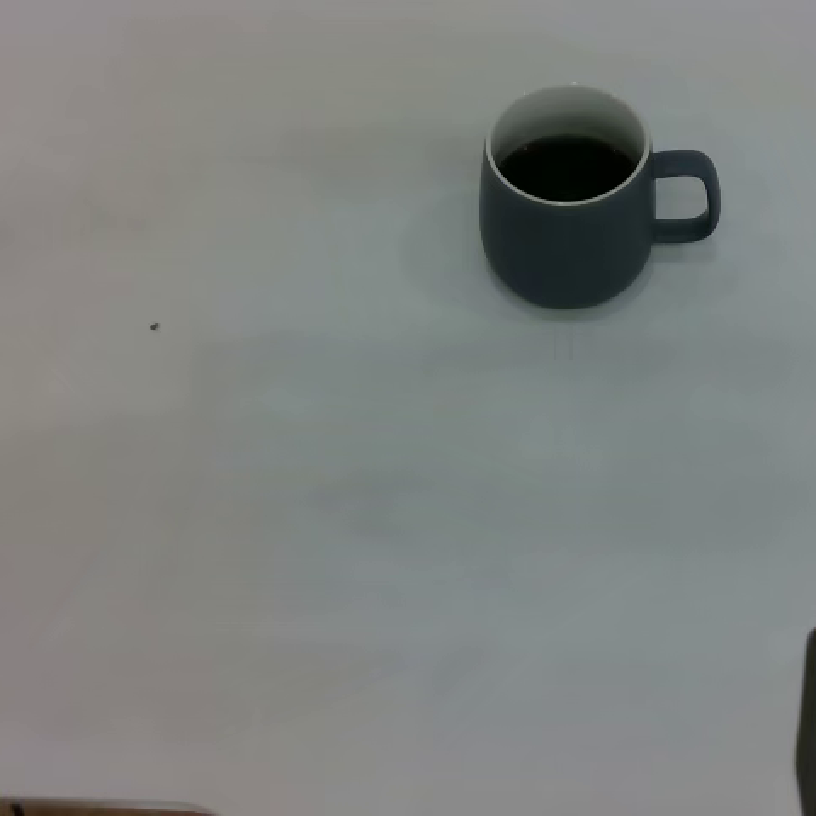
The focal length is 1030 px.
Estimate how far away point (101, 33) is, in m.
0.660
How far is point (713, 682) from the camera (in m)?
0.463
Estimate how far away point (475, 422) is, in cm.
52.7
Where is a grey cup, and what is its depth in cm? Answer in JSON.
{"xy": [558, 237], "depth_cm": 50.8}
